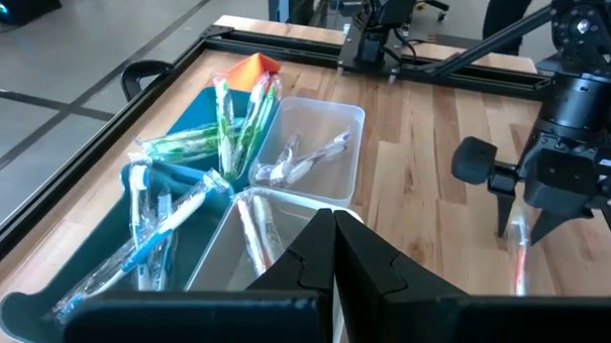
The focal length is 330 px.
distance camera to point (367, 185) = 47 centimetres
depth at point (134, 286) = 32 centimetres
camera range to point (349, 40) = 72 centimetres
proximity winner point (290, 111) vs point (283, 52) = point (290, 111)
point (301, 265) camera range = 7 centimetres
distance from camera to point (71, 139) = 175 centimetres
